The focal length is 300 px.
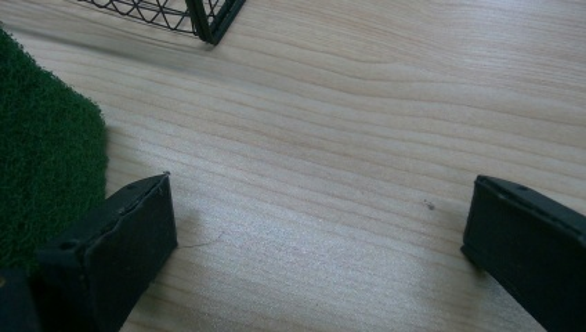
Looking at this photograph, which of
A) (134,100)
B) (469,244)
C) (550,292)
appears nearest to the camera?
(550,292)

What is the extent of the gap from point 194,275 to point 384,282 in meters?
0.058

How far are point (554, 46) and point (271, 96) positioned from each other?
12.9cm

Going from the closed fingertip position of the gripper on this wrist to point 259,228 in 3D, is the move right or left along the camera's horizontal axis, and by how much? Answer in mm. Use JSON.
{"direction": "left", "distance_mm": 20}

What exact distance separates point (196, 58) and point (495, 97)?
0.126 meters

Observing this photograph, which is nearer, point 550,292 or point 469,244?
point 550,292

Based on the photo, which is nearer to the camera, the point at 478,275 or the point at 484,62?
the point at 478,275

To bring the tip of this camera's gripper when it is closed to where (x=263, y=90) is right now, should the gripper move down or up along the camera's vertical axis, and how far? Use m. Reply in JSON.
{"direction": "up", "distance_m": 0.037}

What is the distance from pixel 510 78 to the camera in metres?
0.126

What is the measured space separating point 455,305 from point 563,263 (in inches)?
1.41

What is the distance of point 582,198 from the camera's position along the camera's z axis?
101mm

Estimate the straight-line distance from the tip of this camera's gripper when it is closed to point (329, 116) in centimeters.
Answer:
2.7

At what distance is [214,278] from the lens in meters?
0.091

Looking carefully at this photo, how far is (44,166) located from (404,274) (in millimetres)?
106

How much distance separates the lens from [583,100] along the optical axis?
0.120 m

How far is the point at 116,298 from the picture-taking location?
60 mm

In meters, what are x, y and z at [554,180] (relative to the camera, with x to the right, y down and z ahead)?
(0.092, 0.005, 0.104)

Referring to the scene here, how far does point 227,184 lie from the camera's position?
0.105 m

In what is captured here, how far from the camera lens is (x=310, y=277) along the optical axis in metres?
0.091

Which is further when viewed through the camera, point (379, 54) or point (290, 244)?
point (379, 54)

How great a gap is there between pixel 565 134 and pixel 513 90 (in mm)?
25

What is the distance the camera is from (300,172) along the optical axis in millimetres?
107

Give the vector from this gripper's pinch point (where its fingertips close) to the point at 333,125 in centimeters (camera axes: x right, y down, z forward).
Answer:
(0.7, -2.2, 0.3)

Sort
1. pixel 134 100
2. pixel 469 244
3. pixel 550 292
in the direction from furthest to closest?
pixel 134 100 > pixel 469 244 > pixel 550 292

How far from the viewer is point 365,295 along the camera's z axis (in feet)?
0.291

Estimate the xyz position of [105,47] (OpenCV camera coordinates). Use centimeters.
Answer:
(-8.5, -5.3, 13.5)

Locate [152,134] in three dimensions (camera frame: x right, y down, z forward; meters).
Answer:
(-0.053, -0.012, 0.114)
